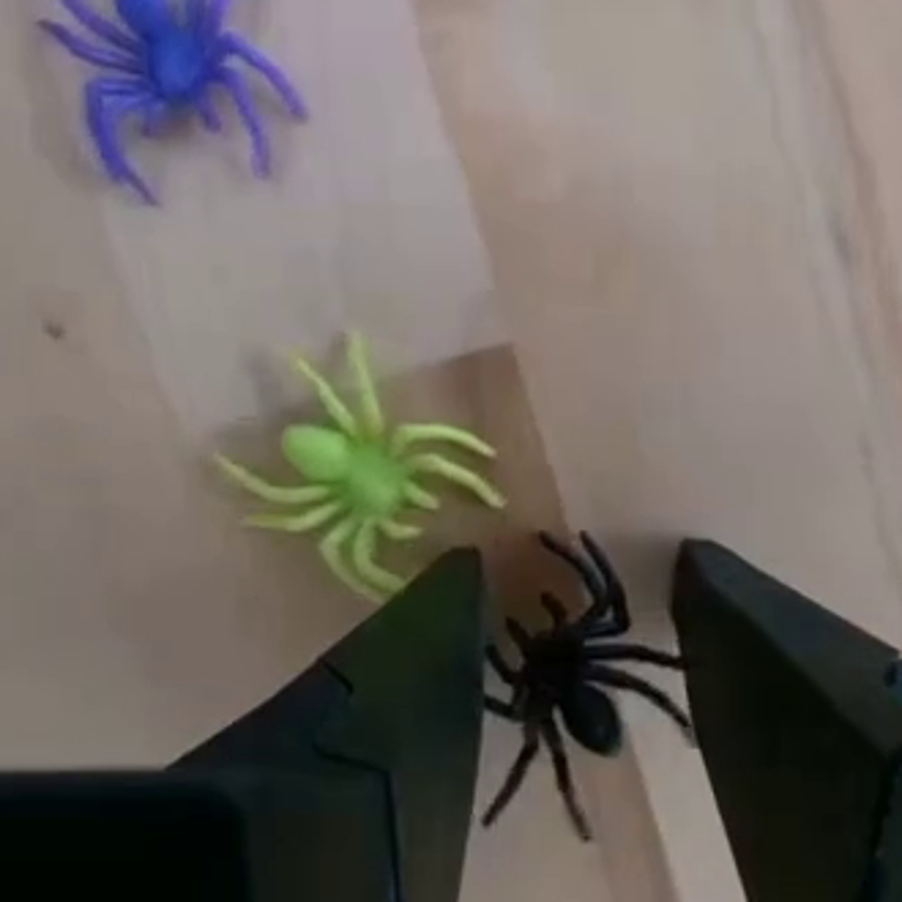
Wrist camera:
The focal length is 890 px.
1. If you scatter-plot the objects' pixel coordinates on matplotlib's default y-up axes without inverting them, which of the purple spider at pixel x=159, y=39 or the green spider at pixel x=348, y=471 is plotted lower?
The purple spider
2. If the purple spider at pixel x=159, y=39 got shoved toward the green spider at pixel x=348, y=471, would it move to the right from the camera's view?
Yes
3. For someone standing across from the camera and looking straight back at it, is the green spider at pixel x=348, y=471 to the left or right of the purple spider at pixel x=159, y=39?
Left
